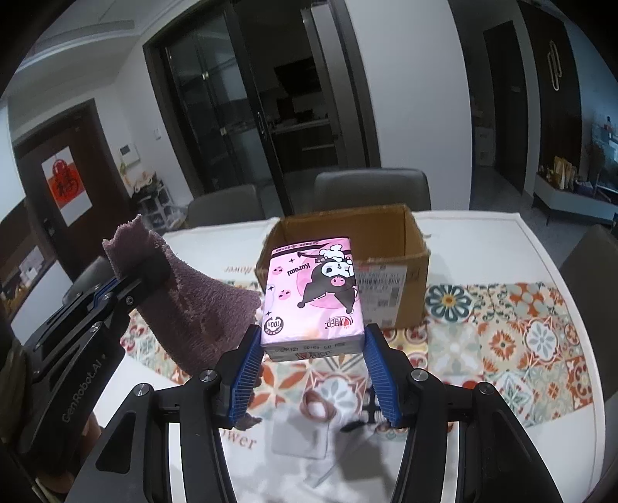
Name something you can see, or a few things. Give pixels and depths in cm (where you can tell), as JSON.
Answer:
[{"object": "pink tissue pack", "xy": [315, 294], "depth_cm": 11.3}, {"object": "open cardboard box", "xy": [386, 240], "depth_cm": 41.3}, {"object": "clear bag", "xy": [301, 437]}, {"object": "patterned tablecloth", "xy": [522, 321]}, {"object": "brown hair tie", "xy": [315, 406]}]

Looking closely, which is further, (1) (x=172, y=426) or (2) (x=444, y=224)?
(2) (x=444, y=224)

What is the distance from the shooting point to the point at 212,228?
0.853m

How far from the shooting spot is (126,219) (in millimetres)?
1651

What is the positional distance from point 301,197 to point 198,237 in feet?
6.343

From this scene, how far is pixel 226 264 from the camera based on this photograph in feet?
2.080

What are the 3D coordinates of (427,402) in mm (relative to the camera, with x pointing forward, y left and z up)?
(59, -36, -42)

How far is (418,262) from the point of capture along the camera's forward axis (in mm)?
267

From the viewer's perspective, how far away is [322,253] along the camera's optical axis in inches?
5.10

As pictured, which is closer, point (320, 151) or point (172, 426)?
point (172, 426)

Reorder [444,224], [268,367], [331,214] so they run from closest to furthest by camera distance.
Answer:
[268,367] < [331,214] < [444,224]

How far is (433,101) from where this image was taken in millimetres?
938

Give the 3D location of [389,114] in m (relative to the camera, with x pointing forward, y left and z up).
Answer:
(1.079, -0.424, 0.841)

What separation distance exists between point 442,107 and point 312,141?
2.416 metres

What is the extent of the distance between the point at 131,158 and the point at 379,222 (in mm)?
2369

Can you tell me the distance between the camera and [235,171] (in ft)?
5.584

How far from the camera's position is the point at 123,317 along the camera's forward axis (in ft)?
0.249

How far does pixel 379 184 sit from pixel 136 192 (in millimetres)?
2111
